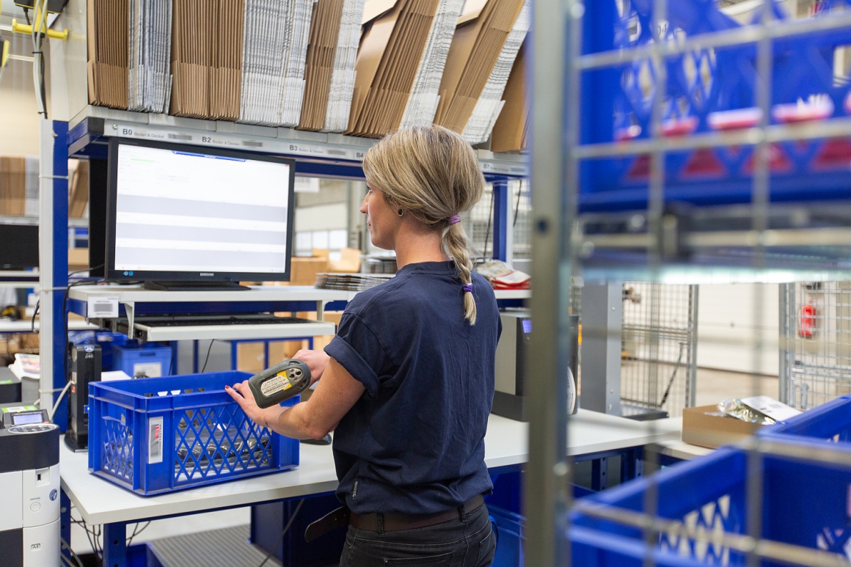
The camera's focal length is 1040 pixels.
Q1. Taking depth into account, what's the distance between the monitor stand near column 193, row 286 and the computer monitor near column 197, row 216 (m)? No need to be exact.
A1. about 0.2 m

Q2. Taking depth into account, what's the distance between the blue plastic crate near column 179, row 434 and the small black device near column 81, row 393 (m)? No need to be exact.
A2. about 0.4 m

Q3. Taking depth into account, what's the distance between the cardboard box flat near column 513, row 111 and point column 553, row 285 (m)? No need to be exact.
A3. about 1.9 m

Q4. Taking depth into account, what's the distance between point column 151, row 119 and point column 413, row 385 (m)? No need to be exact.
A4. about 1.0 m

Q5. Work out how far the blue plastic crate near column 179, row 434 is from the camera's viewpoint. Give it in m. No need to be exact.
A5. about 2.2 m

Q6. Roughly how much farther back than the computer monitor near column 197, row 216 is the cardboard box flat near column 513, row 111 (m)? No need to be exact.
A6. about 0.5 m

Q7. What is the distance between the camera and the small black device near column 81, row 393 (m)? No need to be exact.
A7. about 2.5 m

